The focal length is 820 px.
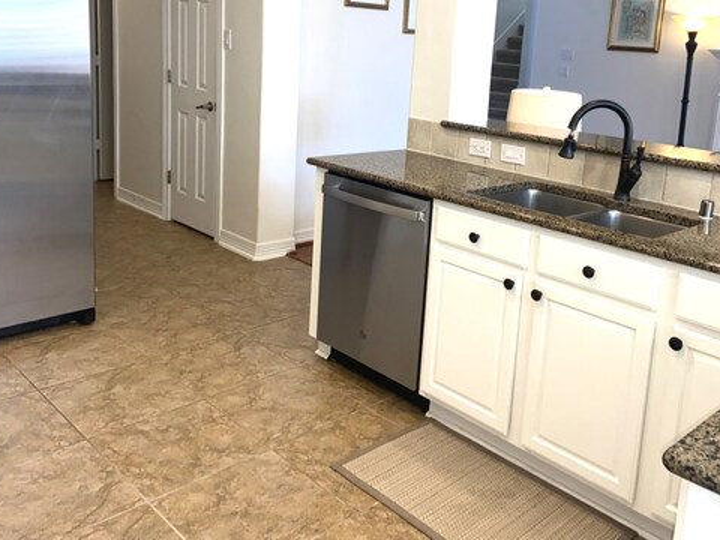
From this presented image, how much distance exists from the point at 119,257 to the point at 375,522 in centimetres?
311

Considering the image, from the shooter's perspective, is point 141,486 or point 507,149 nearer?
point 141,486

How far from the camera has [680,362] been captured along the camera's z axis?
222cm

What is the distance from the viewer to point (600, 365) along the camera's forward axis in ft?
7.91

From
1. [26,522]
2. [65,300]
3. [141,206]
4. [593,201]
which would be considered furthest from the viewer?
[141,206]

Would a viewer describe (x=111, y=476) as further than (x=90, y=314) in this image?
No

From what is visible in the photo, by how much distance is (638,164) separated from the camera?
106 inches

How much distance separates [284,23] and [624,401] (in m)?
3.28

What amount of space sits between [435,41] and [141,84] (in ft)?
10.6

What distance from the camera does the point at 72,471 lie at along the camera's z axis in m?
2.66

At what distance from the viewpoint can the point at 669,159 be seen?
2702mm

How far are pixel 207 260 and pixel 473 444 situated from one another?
2.59m

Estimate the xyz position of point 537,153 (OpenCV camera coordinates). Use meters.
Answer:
(0.68, -0.45, 3.15)

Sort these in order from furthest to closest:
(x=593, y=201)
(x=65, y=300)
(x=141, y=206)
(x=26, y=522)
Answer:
1. (x=141, y=206)
2. (x=65, y=300)
3. (x=593, y=201)
4. (x=26, y=522)

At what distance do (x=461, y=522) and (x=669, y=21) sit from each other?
5.52 m

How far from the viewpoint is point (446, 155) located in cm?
356

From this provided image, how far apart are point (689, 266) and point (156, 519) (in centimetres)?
166

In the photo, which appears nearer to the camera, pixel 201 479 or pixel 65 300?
pixel 201 479

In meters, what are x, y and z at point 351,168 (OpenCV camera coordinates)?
(-0.03, -0.39, 3.20)

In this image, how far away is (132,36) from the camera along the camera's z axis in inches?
239

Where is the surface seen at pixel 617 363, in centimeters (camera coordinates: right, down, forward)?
(75, 27, 237)

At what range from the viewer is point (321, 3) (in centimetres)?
519

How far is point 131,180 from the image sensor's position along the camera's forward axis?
6.41 metres
